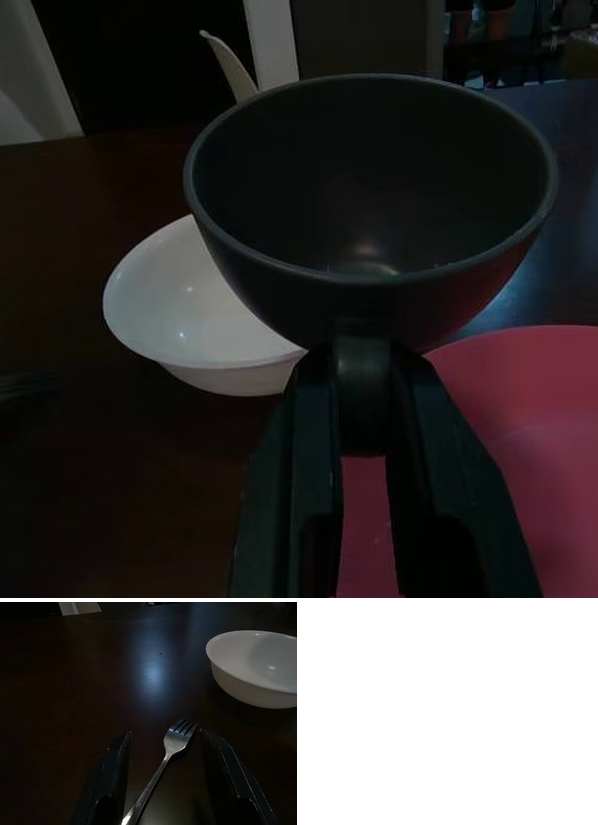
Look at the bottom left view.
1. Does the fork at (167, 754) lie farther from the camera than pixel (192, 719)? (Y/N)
N
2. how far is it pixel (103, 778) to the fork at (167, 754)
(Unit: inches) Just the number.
4
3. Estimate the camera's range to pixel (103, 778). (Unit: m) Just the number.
0.07
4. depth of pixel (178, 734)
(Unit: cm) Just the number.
20
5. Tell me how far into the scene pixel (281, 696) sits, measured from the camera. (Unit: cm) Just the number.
19
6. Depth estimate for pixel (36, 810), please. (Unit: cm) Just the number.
16
